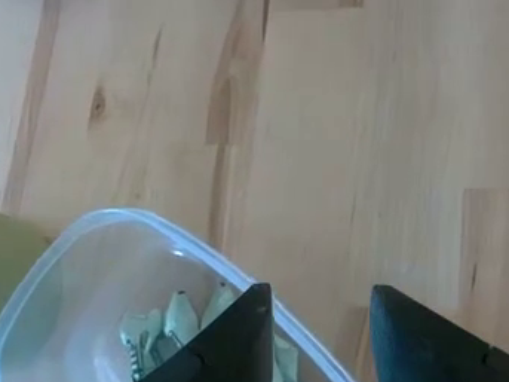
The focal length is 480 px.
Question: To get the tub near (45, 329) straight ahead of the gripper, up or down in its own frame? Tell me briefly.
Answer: Go down.

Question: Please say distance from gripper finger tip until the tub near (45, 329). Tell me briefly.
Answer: 15.7cm, roughly.

